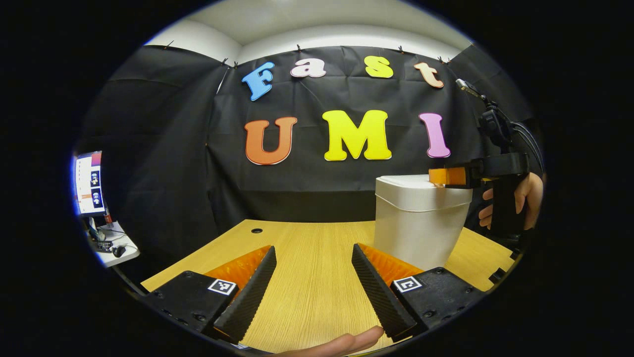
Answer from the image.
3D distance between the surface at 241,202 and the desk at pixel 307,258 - 53 centimeters
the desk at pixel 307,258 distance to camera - 42 centimeters
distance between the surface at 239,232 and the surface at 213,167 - 44 centimeters
